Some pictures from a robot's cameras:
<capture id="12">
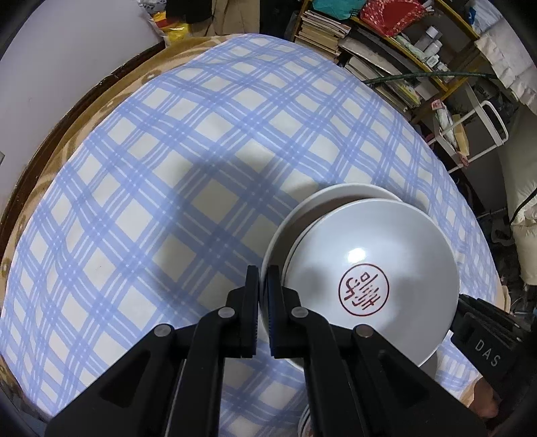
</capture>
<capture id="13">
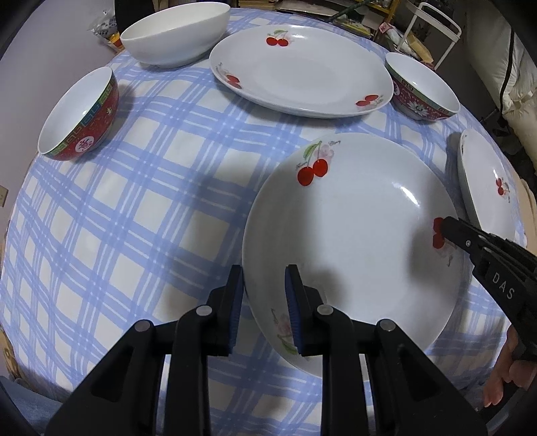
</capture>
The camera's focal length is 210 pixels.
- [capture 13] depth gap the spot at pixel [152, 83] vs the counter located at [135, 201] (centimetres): 2.9
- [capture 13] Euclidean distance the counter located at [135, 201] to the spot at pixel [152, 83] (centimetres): 14.5
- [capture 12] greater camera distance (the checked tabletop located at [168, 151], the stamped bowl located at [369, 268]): checked tabletop
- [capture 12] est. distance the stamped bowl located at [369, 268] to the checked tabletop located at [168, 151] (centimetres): 19.9
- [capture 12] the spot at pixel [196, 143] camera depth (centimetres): 17.8
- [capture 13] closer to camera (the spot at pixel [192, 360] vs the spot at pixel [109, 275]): spot at pixel [192, 360]
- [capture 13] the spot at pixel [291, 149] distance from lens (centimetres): 15.7
